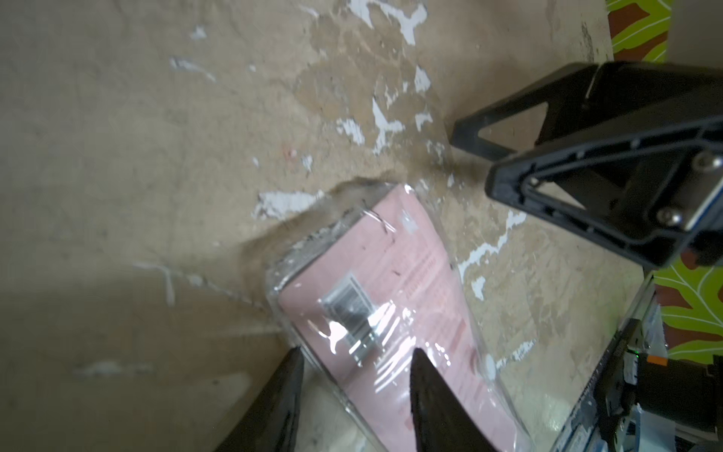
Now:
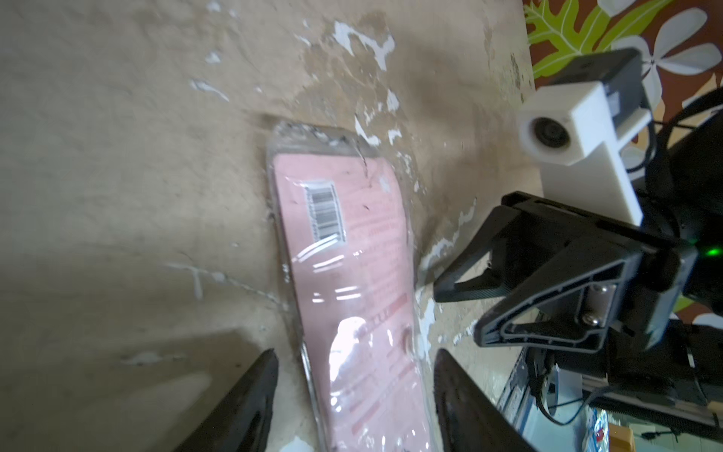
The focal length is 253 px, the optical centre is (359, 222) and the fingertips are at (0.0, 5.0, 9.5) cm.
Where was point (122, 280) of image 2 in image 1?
[80, 279]
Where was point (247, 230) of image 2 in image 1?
[232, 227]
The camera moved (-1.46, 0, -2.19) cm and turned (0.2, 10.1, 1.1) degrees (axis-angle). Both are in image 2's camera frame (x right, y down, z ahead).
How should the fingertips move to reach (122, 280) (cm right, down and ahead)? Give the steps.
Same point in image 1: (80, 279)
Lens distortion: small
Without the rotation = (80, 279) rotated by (-0.2, -10.1, -1.1) degrees = (-43, 302)
Disparity in x = -43 - 122 = -165 px
Pixels from centre = -43 - 359 = -402 px
Depth = (focal length * move right - pixels from centre * move ahead) / disparity = (253 * (-1.46) - (-402) * (-2.19)) / (-165) = (-369.38 - 880.38) / (-165) = -1249.76 / (-165) = 7.6 cm
Right of the camera = (x - centre x) * depth / focal length = (122 - 359) * 7.6 / 253 = -7.1 cm
Down from the camera = (y - centre y) * depth / focal length = (280 - 222) * 7.6 / 253 = 1.7 cm
Offset = (right, down, depth) - fingertips = (-7.1, 1.7, 7.6) - (0.0, 5.0, 9.5) = (-7.1, -3.3, -1.9) cm
Between the fingers? no
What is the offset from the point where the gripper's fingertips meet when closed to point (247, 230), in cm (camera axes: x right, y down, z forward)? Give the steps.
Same point in image 1: (232, 227)
Lens distortion: small
Without the rotation = (232, 227) rotated by (-0.2, -10.1, -1.1) degrees = (170, 232)
Disparity in x = 170 - 247 = -77 px
Pixels from centre = 170 - 359 = -189 px
Depth = (focal length * move right - pixels from centre * move ahead) / disparity = (253 * (-1.46) - (-189) * (-2.19)) / (-77) = (-369.38 - 413.91) / (-77) = -783.29 / (-77) = 10.2 cm
Right of the camera = (x - centre x) * depth / focal length = (247 - 359) * 10.2 / 253 = -4.5 cm
Down from the camera = (y - centre y) * depth / focal length = (230 - 222) * 10.2 / 253 = 0.3 cm
Offset = (right, down, depth) - fingertips = (-4.5, 0.3, 10.2) - (0.0, 5.0, 9.5) = (-4.5, -4.7, 0.7) cm
Between the fingers? no
